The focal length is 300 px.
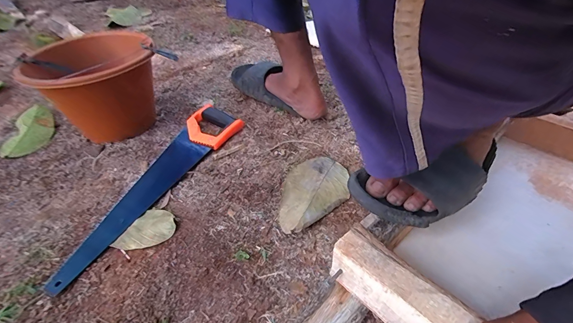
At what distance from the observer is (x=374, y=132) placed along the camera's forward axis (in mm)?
238

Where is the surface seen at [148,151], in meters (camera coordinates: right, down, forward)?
(-0.285, -0.021, 0.624)

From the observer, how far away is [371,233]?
341 millimetres

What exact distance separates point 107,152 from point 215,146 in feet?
0.75

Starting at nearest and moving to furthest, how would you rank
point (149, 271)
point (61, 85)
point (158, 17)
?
point (149, 271) < point (61, 85) < point (158, 17)

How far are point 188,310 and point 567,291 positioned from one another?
383mm

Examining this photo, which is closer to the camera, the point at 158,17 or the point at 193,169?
the point at 193,169

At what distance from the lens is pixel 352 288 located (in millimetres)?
347

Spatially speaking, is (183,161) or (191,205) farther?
(183,161)

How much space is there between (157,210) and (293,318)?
278 millimetres

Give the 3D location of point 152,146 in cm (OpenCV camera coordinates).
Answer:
(-28.5, -3.3, 64.2)

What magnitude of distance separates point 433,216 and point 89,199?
54.0 centimetres

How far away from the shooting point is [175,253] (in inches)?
17.36

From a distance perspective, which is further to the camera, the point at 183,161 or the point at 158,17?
the point at 158,17

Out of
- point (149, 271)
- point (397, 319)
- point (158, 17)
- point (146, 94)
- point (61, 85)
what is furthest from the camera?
point (158, 17)

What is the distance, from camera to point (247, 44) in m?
1.10

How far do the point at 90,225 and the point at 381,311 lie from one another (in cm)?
45.0

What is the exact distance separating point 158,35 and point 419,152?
121.1cm

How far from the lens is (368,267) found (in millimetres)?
314

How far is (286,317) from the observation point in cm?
37.1

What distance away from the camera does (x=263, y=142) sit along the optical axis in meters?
0.64

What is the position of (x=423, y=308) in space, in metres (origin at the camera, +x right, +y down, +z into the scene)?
(0.127, 0.137, 0.282)

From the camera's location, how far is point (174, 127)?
0.70 metres
